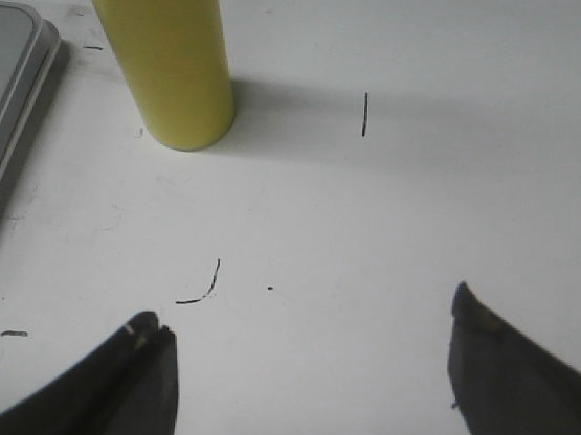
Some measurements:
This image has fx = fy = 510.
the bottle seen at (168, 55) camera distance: 26.8 centimetres
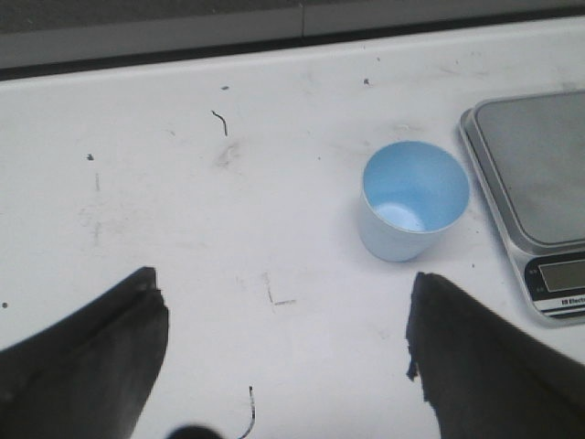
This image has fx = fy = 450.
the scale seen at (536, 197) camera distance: 35.9 centimetres
